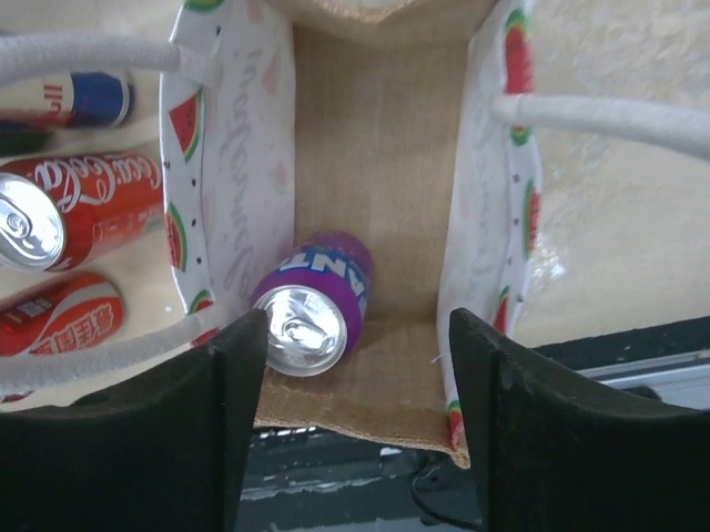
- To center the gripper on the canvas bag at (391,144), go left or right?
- right
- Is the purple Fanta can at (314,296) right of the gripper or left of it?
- left
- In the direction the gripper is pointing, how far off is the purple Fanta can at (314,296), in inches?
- 2.0 in
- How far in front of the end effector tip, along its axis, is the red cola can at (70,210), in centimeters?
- 8.9 cm
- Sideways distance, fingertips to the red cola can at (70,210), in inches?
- 6.1 in to the left
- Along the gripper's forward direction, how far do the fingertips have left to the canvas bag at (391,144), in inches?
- 7.2 in
